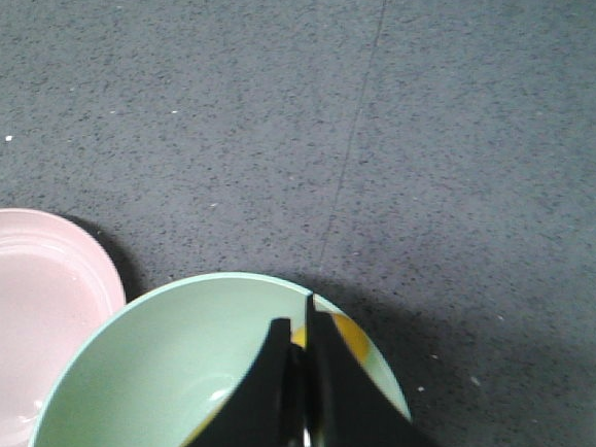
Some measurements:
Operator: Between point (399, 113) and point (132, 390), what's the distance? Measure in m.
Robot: 0.301
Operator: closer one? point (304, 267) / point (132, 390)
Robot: point (132, 390)
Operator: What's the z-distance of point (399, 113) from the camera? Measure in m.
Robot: 0.439
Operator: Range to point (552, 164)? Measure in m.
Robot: 0.418
